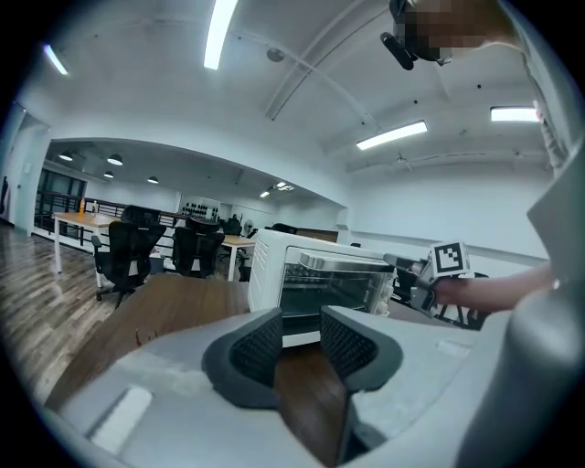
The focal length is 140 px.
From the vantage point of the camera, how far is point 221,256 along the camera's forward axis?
3.416m

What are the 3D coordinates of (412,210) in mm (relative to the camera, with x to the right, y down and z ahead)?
(2342, -487, 2215)

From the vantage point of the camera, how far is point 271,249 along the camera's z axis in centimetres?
24.2

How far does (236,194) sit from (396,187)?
4397mm

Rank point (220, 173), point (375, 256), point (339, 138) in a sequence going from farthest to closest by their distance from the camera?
point (220, 173) > point (339, 138) > point (375, 256)

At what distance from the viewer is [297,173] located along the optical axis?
8.849 ft

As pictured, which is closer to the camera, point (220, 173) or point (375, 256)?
point (375, 256)

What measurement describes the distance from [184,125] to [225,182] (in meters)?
2.422

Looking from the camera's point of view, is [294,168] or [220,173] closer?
[294,168]

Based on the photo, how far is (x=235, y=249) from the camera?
6.175 feet

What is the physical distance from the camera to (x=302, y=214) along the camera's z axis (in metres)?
4.693

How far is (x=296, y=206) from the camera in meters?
4.734

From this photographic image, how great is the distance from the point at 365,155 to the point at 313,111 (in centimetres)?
148.7

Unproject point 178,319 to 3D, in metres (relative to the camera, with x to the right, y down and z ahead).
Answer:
(-0.301, 0.220, 0.263)

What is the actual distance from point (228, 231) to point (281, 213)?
222.3 cm

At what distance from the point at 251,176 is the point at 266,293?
15.124 feet

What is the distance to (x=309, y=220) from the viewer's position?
14.891ft

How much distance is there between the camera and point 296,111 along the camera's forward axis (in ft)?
6.761

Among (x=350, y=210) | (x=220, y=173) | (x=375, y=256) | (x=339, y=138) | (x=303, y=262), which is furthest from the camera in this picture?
(x=220, y=173)

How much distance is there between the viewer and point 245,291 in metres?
0.547

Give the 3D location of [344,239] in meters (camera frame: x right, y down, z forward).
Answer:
(1.315, 0.101, 3.510)

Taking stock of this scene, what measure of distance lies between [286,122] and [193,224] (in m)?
2.714

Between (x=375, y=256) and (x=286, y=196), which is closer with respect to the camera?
(x=375, y=256)
